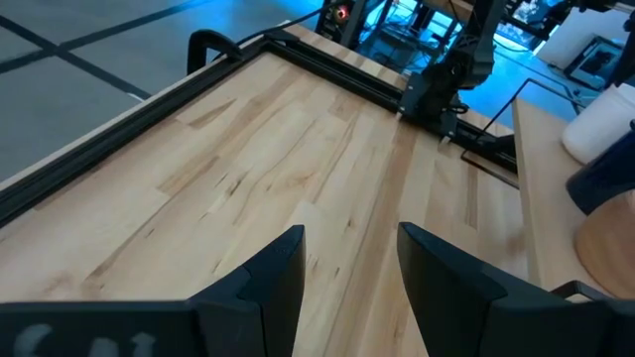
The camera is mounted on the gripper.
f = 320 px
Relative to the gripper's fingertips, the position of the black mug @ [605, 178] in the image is higher.
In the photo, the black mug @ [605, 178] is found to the right of the gripper.
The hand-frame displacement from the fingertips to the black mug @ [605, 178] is 302 mm right, 61 mm down and 234 mm forward.
